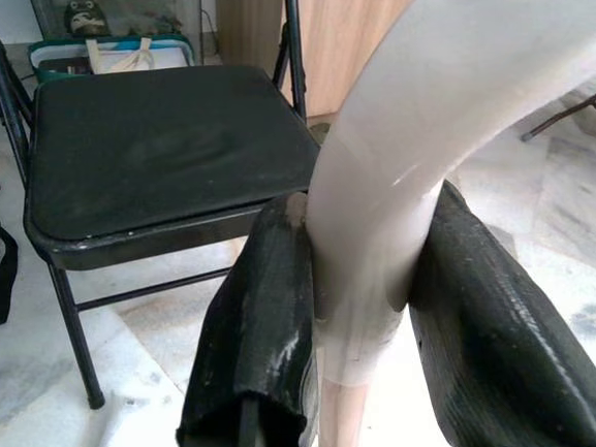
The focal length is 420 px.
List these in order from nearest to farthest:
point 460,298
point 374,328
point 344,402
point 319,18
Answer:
point 460,298
point 374,328
point 344,402
point 319,18

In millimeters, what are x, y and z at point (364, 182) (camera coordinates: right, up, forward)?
(10, 6, 62)

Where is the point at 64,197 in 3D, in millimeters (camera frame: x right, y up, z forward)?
(-266, 30, 478)

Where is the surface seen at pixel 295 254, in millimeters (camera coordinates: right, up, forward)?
(0, -5, 65)

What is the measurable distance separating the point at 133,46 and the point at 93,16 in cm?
17.1

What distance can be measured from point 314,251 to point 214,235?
417 mm

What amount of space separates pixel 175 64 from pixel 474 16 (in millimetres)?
1041

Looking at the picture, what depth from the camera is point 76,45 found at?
96.7cm

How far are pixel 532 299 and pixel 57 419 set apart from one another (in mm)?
840

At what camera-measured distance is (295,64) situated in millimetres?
673

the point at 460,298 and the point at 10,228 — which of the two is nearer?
the point at 460,298

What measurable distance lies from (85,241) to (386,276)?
44.1cm

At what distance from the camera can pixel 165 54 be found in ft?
3.325

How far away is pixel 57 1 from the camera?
99.8 cm

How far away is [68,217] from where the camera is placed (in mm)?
459

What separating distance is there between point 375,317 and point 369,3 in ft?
3.563

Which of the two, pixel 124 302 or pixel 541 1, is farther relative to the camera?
pixel 124 302

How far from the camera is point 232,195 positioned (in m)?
0.494

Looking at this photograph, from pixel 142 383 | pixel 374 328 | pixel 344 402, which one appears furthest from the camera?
pixel 142 383

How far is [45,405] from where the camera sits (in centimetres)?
72.0

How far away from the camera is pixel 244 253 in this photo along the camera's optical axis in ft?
0.236

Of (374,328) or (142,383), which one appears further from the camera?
(142,383)

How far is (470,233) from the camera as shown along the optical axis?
0.223 feet
